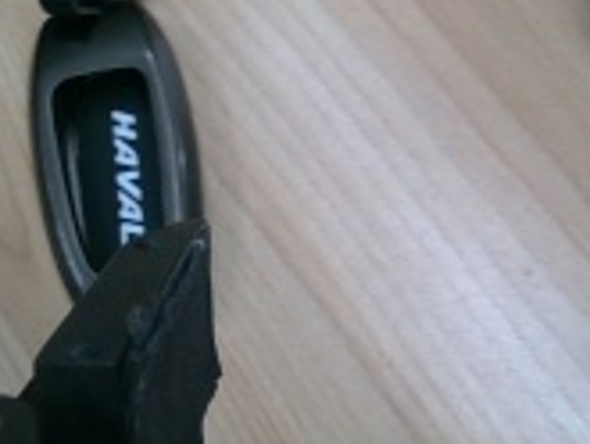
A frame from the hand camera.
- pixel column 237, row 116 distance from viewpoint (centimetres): 21.8
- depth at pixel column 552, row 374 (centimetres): 18.8
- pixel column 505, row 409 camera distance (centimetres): 18.6
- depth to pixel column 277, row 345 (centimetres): 19.7
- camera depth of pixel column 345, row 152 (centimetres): 21.2
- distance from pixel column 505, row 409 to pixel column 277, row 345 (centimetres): 5.9
